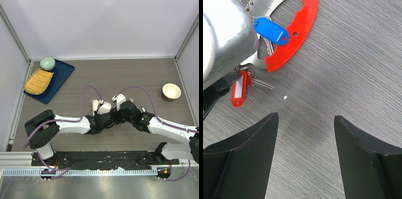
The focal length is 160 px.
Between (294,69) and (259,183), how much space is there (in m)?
0.148

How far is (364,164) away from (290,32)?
0.185m

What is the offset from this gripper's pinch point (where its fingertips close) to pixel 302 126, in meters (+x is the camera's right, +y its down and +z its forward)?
(-0.001, 0.018, 0.066)

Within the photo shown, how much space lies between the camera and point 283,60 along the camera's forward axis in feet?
0.688

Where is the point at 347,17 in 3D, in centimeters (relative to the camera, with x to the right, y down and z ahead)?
(6.0, -10.9, 21.2)

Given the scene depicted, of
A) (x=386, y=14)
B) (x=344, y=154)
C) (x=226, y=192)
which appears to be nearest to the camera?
(x=226, y=192)

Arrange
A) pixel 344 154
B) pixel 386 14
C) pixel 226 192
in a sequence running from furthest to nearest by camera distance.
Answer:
pixel 386 14 > pixel 344 154 > pixel 226 192

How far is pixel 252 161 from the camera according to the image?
3.39 inches

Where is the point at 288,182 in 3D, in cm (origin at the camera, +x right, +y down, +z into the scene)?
(-1.9, 11.0, 21.6)

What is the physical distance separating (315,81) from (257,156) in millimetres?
139

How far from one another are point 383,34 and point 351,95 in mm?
93

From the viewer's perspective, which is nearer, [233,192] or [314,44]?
[233,192]

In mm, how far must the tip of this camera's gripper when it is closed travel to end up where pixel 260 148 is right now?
58

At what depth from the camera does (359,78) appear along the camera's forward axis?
8.33 inches

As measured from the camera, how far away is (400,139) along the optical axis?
0.210 meters

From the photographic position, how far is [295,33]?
21.2 centimetres

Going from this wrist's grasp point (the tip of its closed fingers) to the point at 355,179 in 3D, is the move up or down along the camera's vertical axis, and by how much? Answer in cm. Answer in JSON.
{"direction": "down", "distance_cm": 2.4}

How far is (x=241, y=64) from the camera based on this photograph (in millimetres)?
216

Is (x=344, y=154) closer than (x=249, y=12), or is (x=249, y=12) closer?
(x=344, y=154)

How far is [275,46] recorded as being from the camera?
215mm

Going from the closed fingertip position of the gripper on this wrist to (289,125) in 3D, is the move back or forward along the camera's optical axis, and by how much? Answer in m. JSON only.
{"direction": "forward", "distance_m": 0.066}

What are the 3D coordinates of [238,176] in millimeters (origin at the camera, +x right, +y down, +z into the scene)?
(-27, 33, 69)

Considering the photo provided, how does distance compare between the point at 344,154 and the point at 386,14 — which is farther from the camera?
the point at 386,14

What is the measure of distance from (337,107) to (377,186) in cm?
15.3

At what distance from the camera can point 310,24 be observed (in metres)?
0.209

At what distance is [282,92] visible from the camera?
0.708 ft

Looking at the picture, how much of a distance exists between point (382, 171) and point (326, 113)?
159 mm
